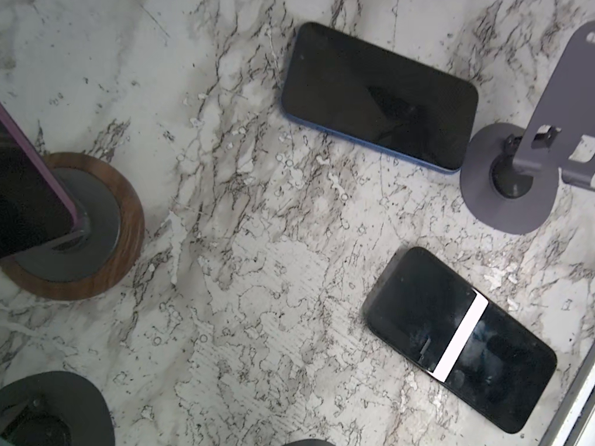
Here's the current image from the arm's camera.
Someone directly behind the camera, looking where it looks, wants to face the dark round stand at (49, 413). Should they turn right or left?
Left
Which half of the photo would you search to find the dark round stand at (49, 413), left or right?
Left
